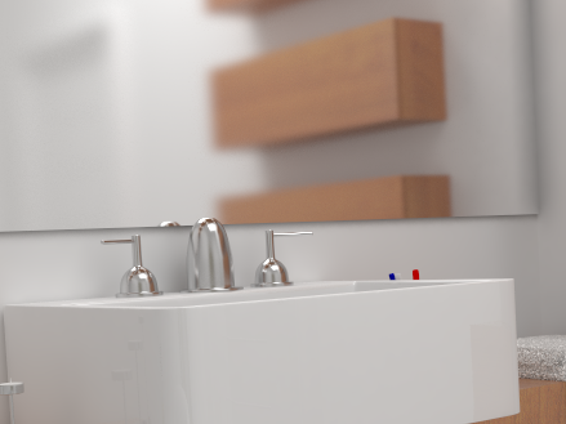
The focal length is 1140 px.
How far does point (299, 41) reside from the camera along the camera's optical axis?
7.42 ft

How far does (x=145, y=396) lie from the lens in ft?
4.93

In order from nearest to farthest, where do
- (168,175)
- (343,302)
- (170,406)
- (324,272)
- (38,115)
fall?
(170,406), (343,302), (38,115), (168,175), (324,272)

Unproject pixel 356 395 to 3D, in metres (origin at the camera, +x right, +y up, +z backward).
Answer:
(0.10, -0.26, -1.61)

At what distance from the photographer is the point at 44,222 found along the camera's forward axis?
1.94 metres

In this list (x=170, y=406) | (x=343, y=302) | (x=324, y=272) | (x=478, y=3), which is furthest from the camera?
(x=478, y=3)

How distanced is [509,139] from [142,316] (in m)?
1.32

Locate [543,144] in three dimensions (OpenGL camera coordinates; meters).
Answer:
(0.60, 0.16, -2.62)

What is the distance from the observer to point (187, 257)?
202cm

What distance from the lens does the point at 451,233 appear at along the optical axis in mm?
2476

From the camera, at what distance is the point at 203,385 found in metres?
1.47

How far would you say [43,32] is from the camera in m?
1.96

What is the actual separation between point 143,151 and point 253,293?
0.32 metres

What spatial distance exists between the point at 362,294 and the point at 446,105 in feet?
3.10

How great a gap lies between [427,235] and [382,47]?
41cm

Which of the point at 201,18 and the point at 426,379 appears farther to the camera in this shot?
the point at 201,18

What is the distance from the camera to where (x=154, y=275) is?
2060 mm

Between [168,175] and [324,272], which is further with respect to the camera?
[324,272]

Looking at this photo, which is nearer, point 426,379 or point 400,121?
point 426,379

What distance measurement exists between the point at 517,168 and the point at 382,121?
41cm

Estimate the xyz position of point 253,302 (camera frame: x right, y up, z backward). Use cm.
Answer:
(-4, -12, -152)

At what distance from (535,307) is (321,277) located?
624 millimetres

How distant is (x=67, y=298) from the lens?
197cm
